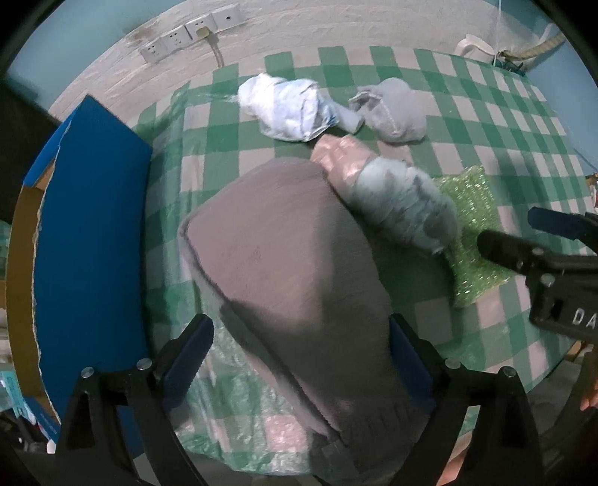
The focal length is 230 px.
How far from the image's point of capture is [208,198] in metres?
0.17

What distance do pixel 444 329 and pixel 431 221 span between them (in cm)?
8.6

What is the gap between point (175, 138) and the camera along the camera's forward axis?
7.30 inches

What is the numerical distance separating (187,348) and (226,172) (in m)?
0.14

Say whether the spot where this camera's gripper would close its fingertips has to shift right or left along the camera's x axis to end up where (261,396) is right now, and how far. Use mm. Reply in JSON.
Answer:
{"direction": "left", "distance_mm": 25}

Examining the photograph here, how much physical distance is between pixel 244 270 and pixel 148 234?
0.13 meters

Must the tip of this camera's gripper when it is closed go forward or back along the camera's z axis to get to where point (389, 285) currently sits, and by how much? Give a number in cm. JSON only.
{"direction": "forward", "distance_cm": 2.5}

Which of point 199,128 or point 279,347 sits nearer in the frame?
point 279,347

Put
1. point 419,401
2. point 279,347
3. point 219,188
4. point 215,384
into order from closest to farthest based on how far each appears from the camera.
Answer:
1. point 419,401
2. point 279,347
3. point 215,384
4. point 219,188

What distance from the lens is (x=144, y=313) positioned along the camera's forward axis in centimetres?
17.2

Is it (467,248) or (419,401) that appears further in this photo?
(467,248)

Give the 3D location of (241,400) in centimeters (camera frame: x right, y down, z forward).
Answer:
(-4.0, 10.8, 13.8)

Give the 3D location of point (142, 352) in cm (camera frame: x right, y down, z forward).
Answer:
(-13.7, 8.9, 15.5)

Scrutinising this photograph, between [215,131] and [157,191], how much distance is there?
0.08 m

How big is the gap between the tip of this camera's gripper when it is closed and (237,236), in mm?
57

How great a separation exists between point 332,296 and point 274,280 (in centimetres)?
3.2

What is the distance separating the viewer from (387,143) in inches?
6.95

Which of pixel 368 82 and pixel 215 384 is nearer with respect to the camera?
pixel 215 384

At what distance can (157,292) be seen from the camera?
17.1 centimetres

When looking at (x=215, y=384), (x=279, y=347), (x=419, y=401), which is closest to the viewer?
(x=419, y=401)

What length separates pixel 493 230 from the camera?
9.7 centimetres

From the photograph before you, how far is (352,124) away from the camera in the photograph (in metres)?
0.17

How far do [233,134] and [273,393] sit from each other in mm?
212

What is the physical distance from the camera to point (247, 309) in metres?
0.12

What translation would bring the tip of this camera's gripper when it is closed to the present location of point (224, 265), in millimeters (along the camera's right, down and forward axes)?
(-44, -27, 3)

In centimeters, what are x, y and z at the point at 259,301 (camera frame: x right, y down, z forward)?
(-2.0, 2.7, 12.2)

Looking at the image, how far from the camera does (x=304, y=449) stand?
0.414ft
